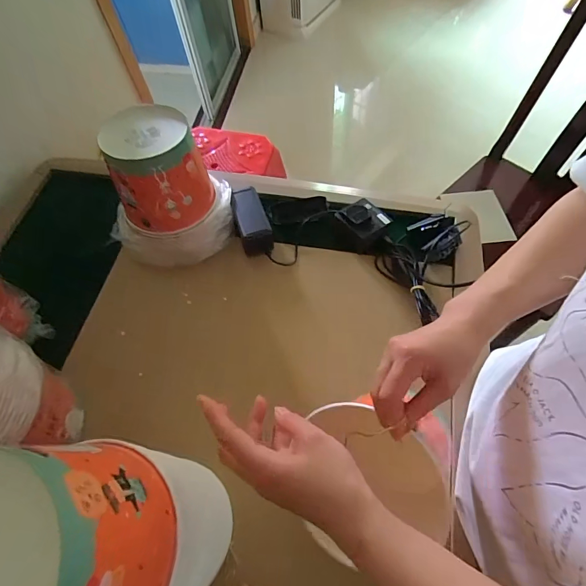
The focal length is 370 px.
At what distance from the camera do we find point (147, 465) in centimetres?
31.6

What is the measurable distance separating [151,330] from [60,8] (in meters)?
1.02

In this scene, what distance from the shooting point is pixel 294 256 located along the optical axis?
26.20 inches

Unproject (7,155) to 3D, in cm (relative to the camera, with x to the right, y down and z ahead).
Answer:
(-97.9, -47.3, 128.5)

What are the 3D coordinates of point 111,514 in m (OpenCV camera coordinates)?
(-0.114, 0.139, 0.234)

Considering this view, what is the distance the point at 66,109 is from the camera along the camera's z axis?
4.035 feet

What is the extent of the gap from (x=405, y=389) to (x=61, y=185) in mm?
780

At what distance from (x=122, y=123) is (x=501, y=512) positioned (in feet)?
2.23

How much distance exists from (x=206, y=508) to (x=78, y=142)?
1359 millimetres

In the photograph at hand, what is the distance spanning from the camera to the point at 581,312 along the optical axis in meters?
0.27

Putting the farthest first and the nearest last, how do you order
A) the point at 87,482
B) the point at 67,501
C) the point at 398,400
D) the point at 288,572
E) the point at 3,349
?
the point at 288,572, the point at 3,349, the point at 398,400, the point at 87,482, the point at 67,501

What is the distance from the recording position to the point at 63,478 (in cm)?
21.6

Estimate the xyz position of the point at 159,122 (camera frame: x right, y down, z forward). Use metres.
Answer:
(-0.204, -0.262, 0.574)

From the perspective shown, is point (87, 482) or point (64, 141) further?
point (64, 141)

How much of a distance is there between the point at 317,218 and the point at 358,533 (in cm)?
51.6

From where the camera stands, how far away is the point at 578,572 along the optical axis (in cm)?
25.5

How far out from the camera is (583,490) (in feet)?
0.82

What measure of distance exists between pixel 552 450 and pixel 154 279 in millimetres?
590

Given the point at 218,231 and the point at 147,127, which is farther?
the point at 218,231

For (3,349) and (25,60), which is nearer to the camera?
(3,349)

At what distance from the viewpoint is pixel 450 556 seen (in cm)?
27.0

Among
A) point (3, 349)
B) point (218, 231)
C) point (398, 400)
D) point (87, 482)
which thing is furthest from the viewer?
point (218, 231)

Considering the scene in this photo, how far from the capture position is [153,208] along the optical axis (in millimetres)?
586
